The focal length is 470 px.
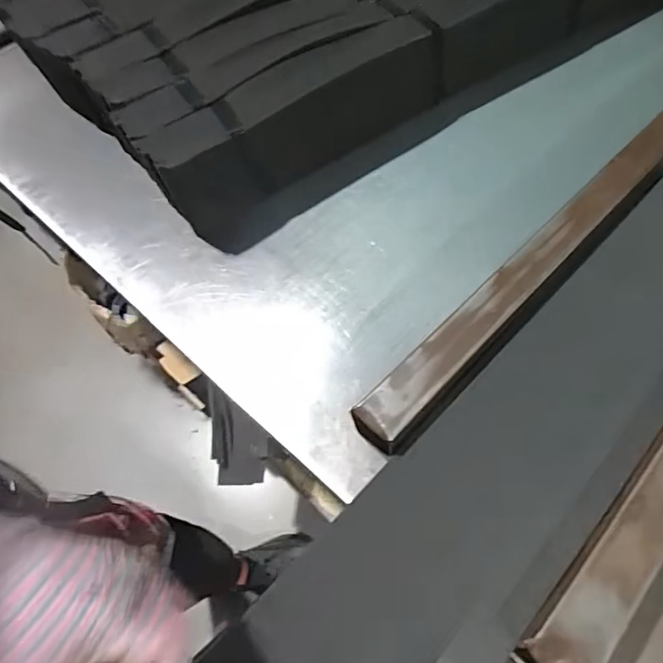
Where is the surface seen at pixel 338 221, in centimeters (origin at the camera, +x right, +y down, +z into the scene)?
(1.1, -13.5, 56.9)

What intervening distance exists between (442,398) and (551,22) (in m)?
0.761

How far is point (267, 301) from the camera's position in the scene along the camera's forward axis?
52.7 cm

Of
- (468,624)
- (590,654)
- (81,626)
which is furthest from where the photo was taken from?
(468,624)

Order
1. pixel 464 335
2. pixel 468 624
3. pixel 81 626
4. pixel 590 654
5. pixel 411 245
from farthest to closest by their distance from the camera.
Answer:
pixel 411 245 > pixel 464 335 > pixel 468 624 > pixel 590 654 > pixel 81 626

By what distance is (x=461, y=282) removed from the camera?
51.5 cm

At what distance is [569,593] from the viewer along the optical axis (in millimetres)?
316

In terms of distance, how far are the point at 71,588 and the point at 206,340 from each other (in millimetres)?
281

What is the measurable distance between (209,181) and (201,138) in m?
0.044

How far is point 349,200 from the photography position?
22.86 inches

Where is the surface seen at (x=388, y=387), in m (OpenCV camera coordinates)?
(0.049, 0.044, 0.392)

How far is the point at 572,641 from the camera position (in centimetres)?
30.4

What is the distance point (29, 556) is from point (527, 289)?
385 mm

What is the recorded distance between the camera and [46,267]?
5.117 ft

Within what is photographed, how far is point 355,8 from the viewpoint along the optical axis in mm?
564

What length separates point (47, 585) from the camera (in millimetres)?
259

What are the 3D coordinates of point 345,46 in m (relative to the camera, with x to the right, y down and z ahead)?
(0.017, -0.341, 0.539)

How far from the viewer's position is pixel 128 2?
24.03 inches

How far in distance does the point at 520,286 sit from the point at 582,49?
0.525m

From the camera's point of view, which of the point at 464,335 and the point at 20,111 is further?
the point at 20,111

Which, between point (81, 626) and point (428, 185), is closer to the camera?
point (81, 626)

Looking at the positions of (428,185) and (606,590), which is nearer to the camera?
(606,590)

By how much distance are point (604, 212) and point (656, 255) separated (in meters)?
0.068
